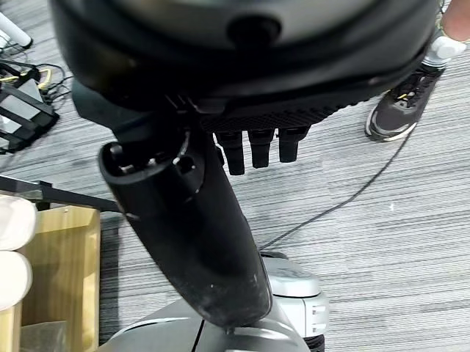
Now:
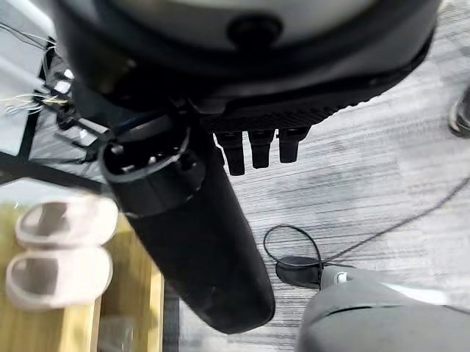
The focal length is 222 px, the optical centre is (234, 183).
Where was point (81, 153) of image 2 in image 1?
[4, 141]
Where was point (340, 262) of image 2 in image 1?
[271, 249]
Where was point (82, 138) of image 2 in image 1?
[5, 124]
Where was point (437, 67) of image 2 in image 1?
hidden
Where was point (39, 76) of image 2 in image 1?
out of view
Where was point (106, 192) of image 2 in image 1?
[22, 191]
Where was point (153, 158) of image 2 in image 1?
on the gripper
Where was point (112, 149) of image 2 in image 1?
on the gripper
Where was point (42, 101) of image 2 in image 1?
out of view
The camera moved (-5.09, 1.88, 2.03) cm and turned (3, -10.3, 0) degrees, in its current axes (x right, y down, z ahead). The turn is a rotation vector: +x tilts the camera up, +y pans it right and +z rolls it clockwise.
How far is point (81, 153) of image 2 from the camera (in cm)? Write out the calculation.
Same point in image 1: (4, 141)
Lens distortion: small
Without the rotation = (4, 141) rotated by (-3, 10.3, 0) degrees = (76, 158)
Shift in x = 76 - 81 = -5 px, too small to triangulate
Depth ≈ 87.6 cm
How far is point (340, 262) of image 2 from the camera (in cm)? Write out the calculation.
Same point in image 1: (271, 249)
Lens distortion: small
Without the rotation = (271, 249) rotated by (-3, 10.3, 0) degrees = (315, 265)
Shift in x = 315 - 340 = -25 px
Pixels from centre = 315 - 234 = 81 px
Depth = (focal length * move right - pixels from centre * move ahead) / shift = (222 * (-5.09) - 81 * 2.03) / (-25) = (-1129.98 - 164.43) / (-25) = -1294.41 / (-25) = 51.8 cm
